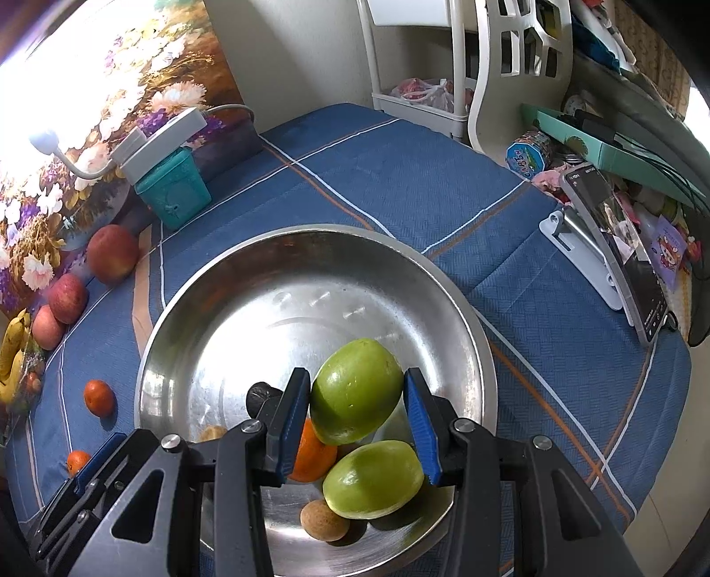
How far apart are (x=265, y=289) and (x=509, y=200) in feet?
0.810

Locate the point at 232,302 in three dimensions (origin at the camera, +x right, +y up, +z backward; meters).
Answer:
(-0.096, 0.003, -0.201)

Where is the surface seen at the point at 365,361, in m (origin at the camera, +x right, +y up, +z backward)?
(0.005, -0.023, -0.110)

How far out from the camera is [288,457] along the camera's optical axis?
0.072 m

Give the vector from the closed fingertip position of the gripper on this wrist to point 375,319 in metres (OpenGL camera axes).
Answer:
(0.014, 0.027, -0.054)

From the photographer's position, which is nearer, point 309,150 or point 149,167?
point 149,167

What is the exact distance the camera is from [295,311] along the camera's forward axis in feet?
0.646

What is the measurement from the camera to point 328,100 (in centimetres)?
41.6

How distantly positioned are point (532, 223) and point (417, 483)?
0.785ft

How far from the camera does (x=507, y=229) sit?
0.690 ft

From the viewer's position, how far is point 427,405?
88 millimetres

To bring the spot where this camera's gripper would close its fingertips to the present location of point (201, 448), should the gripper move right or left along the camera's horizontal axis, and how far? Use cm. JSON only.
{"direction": "left", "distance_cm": 4.9}

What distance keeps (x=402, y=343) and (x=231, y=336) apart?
0.415 ft

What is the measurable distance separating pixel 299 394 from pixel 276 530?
0.109 m

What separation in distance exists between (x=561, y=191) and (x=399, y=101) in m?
0.324

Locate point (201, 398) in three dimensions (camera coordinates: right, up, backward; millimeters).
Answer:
(-113, -69, -171)

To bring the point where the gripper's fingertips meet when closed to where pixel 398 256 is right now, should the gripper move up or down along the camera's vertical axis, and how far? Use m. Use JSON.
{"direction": "up", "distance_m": 0.067}

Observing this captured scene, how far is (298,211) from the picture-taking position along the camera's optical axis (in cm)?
25.5

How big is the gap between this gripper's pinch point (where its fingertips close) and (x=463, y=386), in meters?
0.058

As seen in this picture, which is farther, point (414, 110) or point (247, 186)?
point (414, 110)

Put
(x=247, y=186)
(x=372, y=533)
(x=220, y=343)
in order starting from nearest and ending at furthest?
1. (x=372, y=533)
2. (x=220, y=343)
3. (x=247, y=186)

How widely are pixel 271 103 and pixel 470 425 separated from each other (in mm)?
525

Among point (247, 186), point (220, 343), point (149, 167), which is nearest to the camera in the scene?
point (220, 343)

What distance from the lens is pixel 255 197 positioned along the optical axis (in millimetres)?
282

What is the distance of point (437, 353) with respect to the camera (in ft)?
0.513

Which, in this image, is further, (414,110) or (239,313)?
(414,110)

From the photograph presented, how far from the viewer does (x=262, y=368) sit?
179 mm
